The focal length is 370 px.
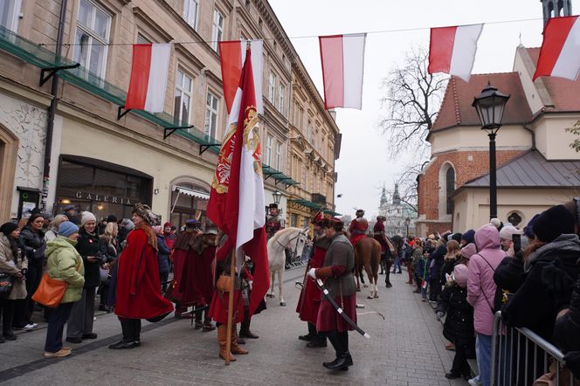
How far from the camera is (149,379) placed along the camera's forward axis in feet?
13.4

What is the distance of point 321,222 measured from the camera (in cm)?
527

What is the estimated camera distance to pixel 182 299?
6.61 metres

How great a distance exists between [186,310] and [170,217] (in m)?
7.76

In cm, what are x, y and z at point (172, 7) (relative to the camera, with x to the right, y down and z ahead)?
(-429, -678, 1350)

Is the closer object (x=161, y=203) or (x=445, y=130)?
(x=161, y=203)

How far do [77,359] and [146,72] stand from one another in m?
7.52

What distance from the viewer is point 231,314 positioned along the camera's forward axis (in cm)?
472

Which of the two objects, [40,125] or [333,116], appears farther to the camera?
[333,116]

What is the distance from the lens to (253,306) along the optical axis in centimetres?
502

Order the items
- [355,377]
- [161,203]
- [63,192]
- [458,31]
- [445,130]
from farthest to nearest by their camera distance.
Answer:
[445,130] > [161,203] > [63,192] > [458,31] > [355,377]

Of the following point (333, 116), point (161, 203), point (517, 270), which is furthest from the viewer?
point (333, 116)

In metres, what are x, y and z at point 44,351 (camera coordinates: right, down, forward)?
(-3.20, 2.07, 4.82)

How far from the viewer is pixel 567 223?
2594 mm

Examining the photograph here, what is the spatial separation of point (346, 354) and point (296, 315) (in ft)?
10.5

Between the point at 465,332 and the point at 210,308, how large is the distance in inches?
127

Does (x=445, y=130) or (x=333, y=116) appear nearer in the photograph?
(x=445, y=130)

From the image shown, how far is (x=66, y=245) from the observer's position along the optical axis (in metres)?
4.77

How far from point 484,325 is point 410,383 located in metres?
1.12

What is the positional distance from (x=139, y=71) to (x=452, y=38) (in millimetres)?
7692

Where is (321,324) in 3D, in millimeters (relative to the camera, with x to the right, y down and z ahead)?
(384, 1627, 4574)

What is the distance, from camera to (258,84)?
29.3 feet

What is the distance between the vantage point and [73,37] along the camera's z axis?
956 centimetres
